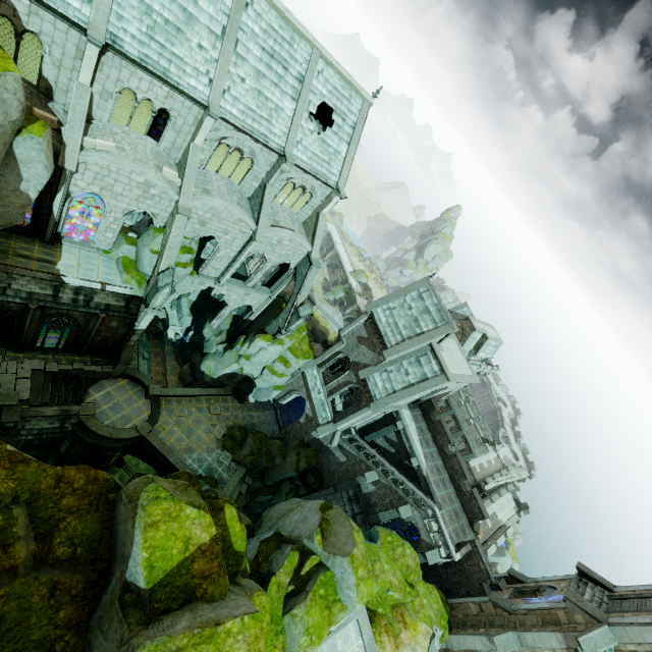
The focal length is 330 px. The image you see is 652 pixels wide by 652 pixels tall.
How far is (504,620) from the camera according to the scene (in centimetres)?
2091

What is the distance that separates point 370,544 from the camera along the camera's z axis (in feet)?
67.9

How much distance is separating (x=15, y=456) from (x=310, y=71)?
27204 mm

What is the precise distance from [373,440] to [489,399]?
56369mm

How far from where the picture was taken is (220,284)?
2869cm

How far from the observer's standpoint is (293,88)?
75.9 feet

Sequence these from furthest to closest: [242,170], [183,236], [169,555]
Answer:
[242,170]
[183,236]
[169,555]

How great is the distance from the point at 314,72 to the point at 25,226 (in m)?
21.7

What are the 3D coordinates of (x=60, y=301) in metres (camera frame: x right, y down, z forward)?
(-16.85, -1.59, 20.70)

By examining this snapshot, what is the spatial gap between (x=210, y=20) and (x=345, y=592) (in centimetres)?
3120

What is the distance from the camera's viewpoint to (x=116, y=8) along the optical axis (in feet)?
53.0

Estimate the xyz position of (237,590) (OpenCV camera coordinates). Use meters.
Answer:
(-2.81, 8.43, 10.40)

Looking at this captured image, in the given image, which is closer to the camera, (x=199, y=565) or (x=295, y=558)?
(x=199, y=565)

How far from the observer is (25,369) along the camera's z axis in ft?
74.4

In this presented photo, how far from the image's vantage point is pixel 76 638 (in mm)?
8469

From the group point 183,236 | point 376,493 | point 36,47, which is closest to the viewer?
point 183,236

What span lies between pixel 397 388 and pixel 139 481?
21.4 m

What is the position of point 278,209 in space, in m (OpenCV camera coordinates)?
(-4.06, -9.99, 27.91)

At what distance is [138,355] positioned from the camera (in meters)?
29.3

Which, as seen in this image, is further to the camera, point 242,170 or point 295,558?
point 242,170

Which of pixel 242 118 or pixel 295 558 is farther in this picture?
pixel 242 118

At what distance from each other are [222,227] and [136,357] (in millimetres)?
14523

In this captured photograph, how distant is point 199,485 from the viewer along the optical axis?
1617cm
